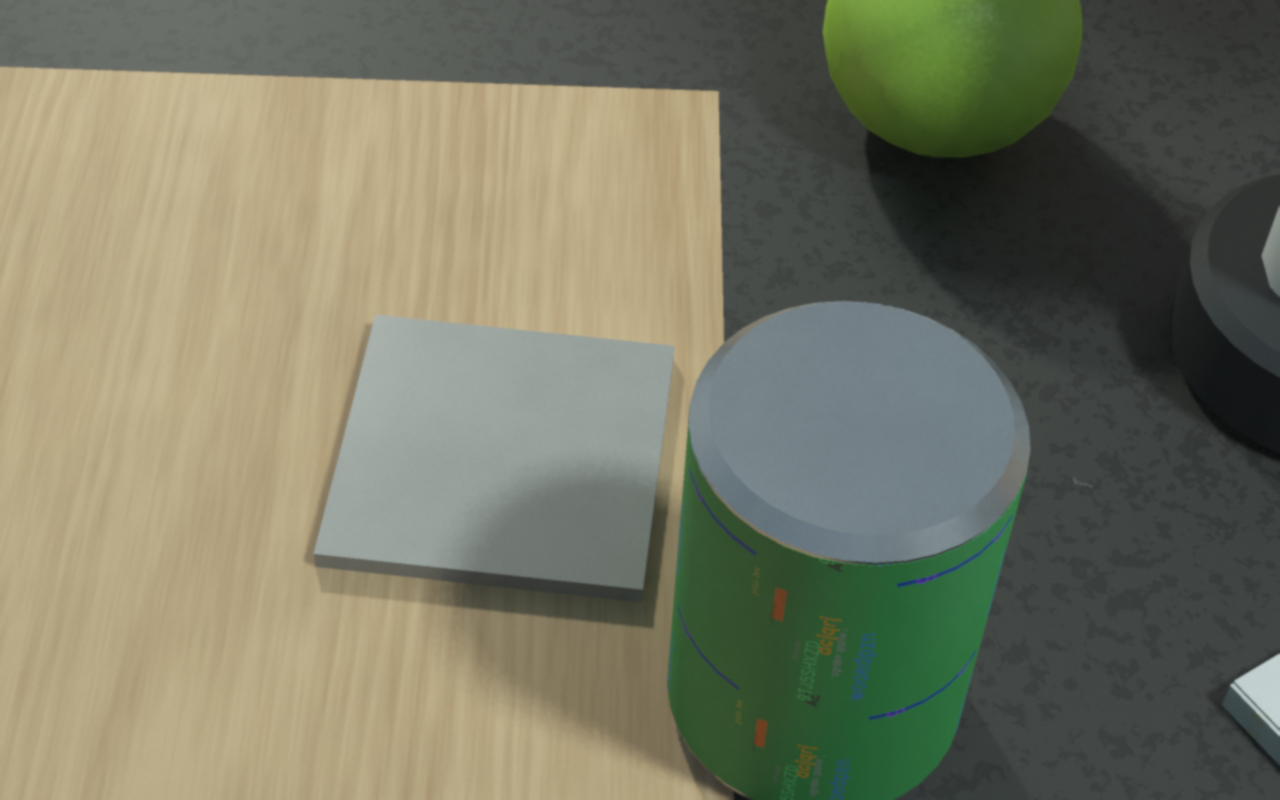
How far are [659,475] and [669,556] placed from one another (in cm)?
2.8

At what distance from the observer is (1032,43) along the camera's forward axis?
63.4 cm

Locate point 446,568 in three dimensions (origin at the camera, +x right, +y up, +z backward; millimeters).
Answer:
(-50, -44, -563)

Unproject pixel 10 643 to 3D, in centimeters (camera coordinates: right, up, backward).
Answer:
(-16.0, -6.2, -55.0)

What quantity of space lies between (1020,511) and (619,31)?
0.228 meters

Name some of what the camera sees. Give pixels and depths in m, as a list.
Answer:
- can (838, 549): 0.444 m

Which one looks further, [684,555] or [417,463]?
[417,463]

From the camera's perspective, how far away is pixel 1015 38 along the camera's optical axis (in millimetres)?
631

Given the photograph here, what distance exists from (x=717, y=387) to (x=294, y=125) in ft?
0.856

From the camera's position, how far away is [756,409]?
0.465 meters

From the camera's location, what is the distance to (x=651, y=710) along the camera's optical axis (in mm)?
543

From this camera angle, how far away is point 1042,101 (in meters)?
0.648

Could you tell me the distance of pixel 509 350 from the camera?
61.4 centimetres

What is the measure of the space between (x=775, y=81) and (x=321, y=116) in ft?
0.482

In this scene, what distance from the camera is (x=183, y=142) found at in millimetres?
674

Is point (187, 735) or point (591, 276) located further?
point (591, 276)

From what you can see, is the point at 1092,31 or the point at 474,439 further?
the point at 1092,31

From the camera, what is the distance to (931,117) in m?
0.643
